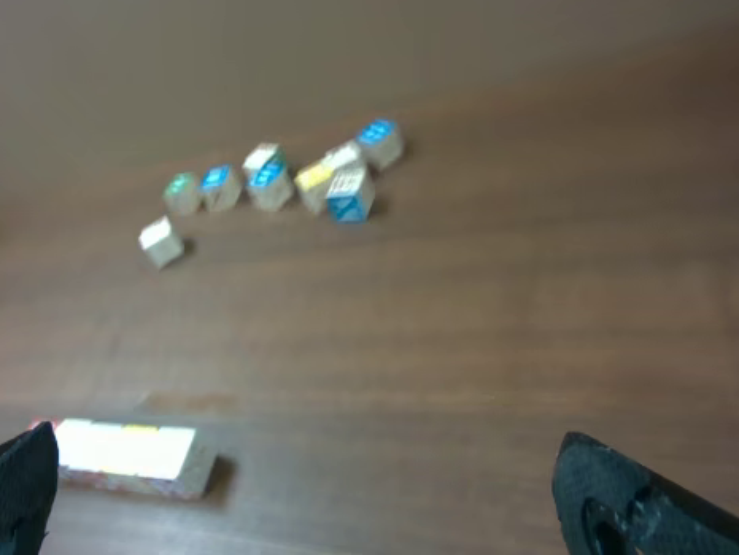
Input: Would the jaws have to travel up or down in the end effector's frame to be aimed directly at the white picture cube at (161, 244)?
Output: It's down in the gripper's frame.
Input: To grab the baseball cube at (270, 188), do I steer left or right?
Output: Left, as far as I can tell.
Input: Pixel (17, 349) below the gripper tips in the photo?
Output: No.
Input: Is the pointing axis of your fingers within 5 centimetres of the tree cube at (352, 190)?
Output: No
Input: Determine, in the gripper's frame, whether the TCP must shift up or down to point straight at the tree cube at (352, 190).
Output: Move down.
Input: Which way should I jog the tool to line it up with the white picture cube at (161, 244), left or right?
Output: It's left for the white picture cube at (161, 244).
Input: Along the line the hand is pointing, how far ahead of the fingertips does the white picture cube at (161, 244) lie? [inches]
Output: Estimated 15.7 inches.
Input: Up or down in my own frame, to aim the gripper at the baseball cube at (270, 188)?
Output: Move down.
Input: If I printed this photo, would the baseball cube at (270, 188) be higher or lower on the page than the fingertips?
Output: The baseball cube at (270, 188) is higher in the photo.
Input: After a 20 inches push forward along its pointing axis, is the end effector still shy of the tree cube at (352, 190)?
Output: No
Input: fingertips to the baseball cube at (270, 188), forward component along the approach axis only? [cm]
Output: I'd say 42.1 centimetres.
